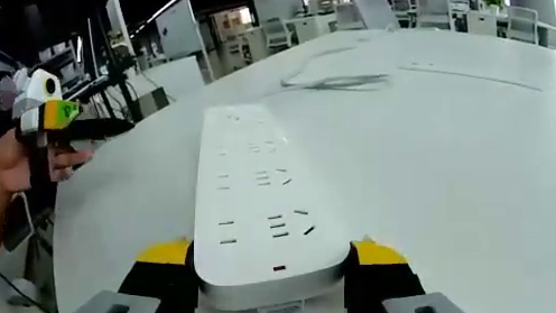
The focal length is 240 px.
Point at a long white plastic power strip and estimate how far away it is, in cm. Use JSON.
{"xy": [263, 201], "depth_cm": 12.4}
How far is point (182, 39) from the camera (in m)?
2.302
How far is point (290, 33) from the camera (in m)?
3.533
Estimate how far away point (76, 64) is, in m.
3.109
